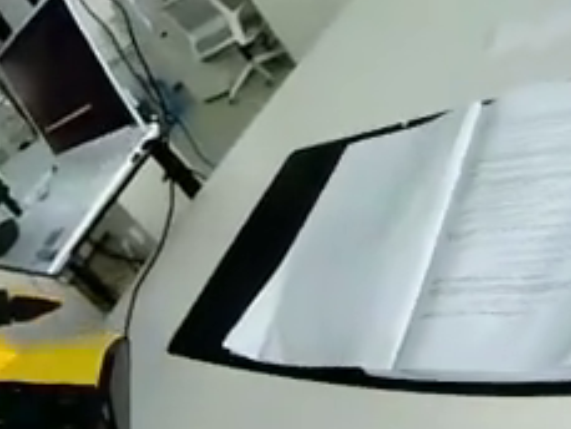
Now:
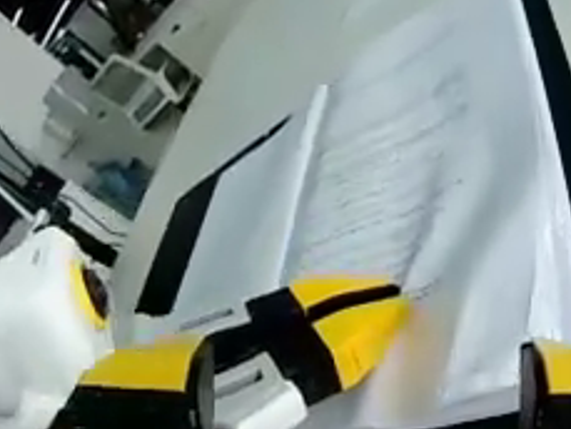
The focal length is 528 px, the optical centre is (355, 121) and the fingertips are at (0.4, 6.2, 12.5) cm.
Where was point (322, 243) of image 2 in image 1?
[473, 233]
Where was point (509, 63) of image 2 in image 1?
out of view
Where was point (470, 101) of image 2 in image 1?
out of view
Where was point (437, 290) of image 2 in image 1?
out of view
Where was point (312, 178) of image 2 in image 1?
[469, 180]
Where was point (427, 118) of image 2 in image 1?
out of view
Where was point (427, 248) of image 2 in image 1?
out of view
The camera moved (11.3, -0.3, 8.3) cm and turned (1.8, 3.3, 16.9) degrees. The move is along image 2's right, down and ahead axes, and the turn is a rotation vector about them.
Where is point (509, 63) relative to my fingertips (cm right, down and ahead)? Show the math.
Match in image 1: out of view, so can't triangulate
Depth ≈ 29.1 cm
Right of the camera ≈ 8.8 cm
Down from the camera ≈ -3.3 cm
Offset = (right, down, depth) - fingertips = (8.8, -3.3, 29.1) - (0.4, 6.2, 12.5) = (8.4, -9.5, 16.6) cm
Between the fingers? no
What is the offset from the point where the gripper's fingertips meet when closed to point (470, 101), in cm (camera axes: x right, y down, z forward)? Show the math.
Match in image 1: out of view, so can't triangulate
Depth ≈ 29.5 cm
Right of the camera = (x - centre x) * depth / focal length = (470 - 355) * 29.5 / 528 = 6.4 cm
Down from the camera = (y - centre y) * depth / focal length = (101 - 121) * 29.5 / 528 = -1.1 cm
Offset = (right, down, depth) - fingertips = (6.4, -1.1, 29.5) - (0.4, 6.2, 12.5) = (6.0, -7.3, 17.0) cm
Between the fingers? no
